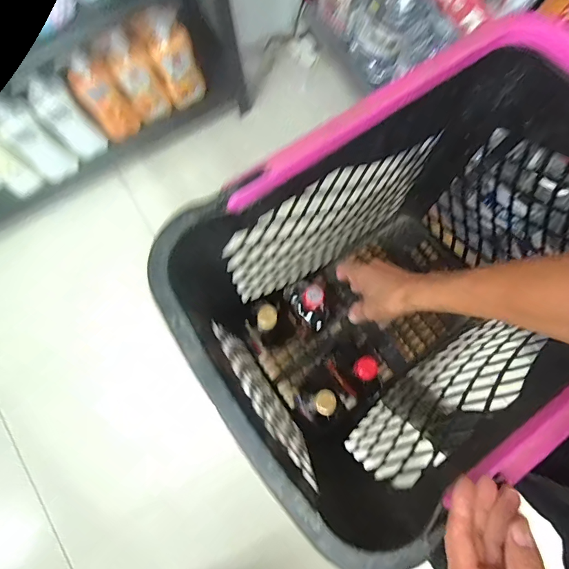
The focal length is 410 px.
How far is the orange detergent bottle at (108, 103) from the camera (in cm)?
98.3
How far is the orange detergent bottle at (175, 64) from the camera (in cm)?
102.2
